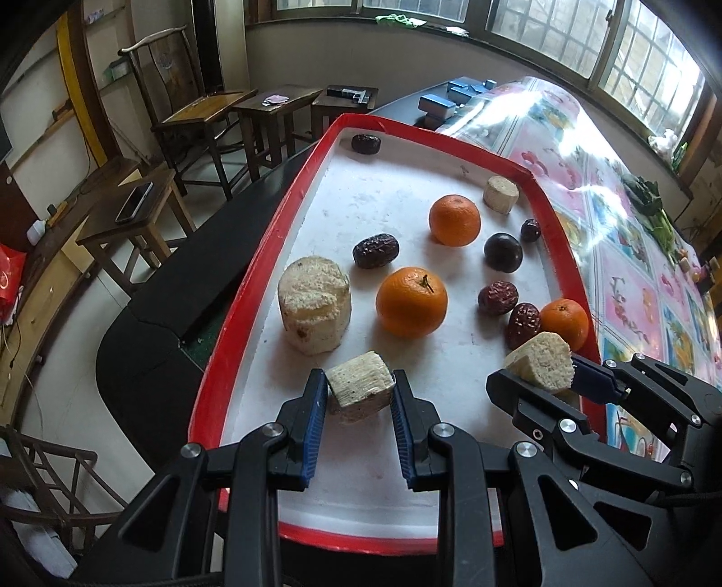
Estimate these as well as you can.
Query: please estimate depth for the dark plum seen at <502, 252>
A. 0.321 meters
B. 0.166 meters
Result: B
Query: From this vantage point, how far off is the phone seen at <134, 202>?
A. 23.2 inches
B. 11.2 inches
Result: A
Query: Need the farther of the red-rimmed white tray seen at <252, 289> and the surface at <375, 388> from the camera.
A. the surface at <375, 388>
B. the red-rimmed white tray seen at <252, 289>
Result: B
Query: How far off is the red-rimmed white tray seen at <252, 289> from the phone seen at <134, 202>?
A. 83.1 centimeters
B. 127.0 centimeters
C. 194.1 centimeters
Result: A
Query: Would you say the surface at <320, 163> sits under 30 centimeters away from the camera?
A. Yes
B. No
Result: A
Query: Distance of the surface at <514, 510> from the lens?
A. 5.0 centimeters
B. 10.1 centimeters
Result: A
